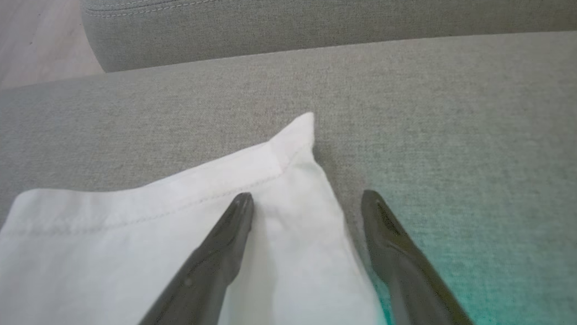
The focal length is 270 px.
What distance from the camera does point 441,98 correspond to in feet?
0.377

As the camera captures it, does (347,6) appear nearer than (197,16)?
Yes

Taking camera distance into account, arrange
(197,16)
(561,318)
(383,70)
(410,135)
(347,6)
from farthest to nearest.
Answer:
(197,16)
(347,6)
(383,70)
(410,135)
(561,318)

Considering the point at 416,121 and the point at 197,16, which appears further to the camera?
the point at 197,16

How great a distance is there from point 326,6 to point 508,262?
0.756 feet

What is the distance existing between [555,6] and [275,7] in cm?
22.9

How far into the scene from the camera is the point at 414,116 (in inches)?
4.45

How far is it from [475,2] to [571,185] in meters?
0.193

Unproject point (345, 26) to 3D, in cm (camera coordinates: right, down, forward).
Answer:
(5.0, -11.9, 24.3)

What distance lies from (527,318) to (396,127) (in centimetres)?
7.7

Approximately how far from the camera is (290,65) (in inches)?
5.81

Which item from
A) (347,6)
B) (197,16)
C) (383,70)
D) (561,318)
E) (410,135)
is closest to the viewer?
(561,318)

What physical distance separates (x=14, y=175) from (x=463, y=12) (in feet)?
1.073

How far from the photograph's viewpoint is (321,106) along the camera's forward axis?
4.98 inches

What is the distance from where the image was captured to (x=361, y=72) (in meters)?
0.133

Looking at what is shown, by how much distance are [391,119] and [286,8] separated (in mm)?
180

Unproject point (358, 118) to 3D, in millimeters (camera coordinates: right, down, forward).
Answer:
(31, -19, 118)

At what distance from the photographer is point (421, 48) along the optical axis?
135 millimetres

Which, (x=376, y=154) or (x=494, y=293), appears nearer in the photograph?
(x=494, y=293)

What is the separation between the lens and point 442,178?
97 mm

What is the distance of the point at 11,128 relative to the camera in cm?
17.7

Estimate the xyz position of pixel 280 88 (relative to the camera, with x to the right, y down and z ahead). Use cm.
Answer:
(-0.4, -3.7, 14.0)

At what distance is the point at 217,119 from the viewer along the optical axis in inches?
5.44
